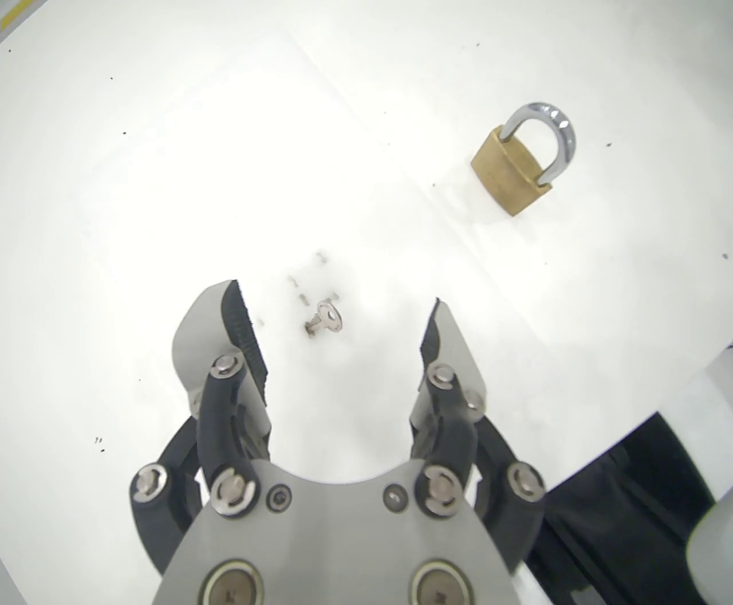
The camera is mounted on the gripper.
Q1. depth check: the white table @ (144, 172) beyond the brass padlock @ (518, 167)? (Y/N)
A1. Y

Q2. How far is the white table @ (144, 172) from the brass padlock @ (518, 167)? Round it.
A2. about 0.25 m

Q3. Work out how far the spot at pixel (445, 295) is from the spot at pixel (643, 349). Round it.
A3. about 0.13 m

